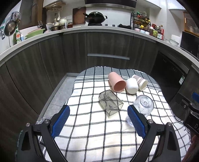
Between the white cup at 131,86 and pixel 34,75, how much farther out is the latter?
0.191 m

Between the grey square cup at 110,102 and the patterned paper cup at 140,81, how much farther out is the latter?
0.097 m

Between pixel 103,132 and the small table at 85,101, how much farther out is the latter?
0.107 m

